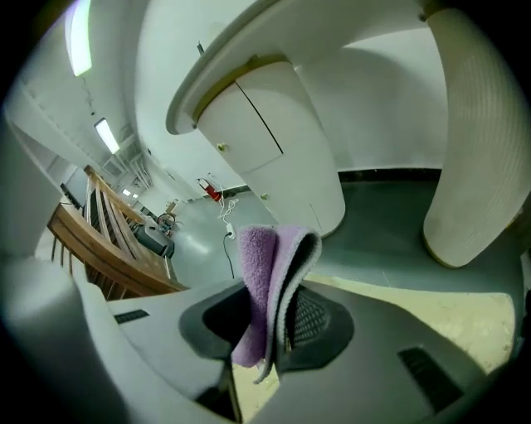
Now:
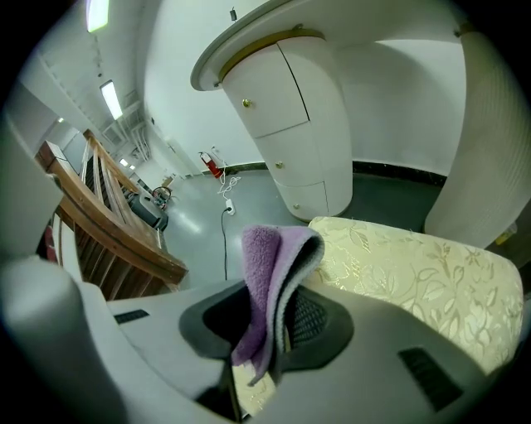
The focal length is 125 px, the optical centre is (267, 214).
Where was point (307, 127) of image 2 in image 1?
[282, 160]
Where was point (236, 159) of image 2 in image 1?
[232, 182]
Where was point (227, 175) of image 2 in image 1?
[226, 197]
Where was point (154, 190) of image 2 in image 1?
[159, 217]
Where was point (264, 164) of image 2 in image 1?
hidden
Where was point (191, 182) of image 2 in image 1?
[193, 205]
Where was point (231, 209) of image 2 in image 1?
[232, 233]
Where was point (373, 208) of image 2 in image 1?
[369, 217]
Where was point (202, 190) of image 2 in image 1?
[205, 211]
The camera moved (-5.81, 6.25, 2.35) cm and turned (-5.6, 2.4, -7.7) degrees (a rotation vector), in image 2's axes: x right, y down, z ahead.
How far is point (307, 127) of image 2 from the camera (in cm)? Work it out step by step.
Match in image 1: (282, 160)
Lens distortion: too large to triangulate
Estimated depth: about 30.0 cm
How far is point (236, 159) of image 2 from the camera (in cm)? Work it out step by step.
Match in image 1: (232, 182)
Lens distortion: small
Without the rotation = (232, 182) rotated by (5.6, -2.4, 7.7) degrees = (231, 163)
Disparity in x = 231 - 236 = -5 px, too small to triangulate
Estimated depth: about 147.5 cm
